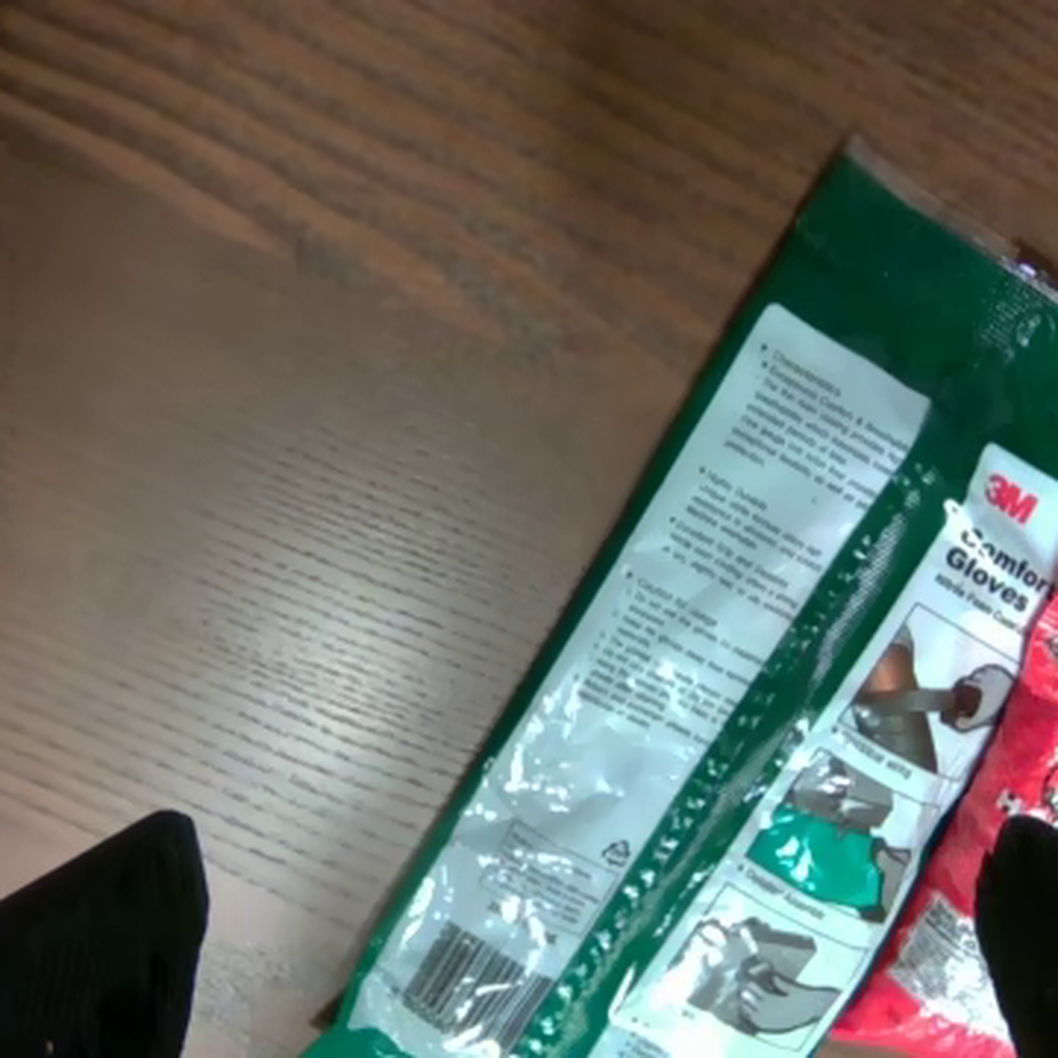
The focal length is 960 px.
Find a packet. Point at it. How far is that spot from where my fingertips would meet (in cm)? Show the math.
Where the fingertips would meet: pixel (576, 867), depth: about 9.5 cm
Packet: pixel (927, 445), depth: about 25.1 cm
Ahead = object depth - fingertip depth = 25.1 - 9.5 = 15.6 cm
Right of the fingertips: about 9.1 cm
Down from the fingertips: about -5.6 cm
Distance = sqrt(ahead^2 + right^2 + down^2) = sqrt(15.6^2 + 9.1^2 + (-5.6)^2) = 18.9 cm
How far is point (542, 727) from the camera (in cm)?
26.5
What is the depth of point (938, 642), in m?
0.256
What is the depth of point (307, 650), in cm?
26.8
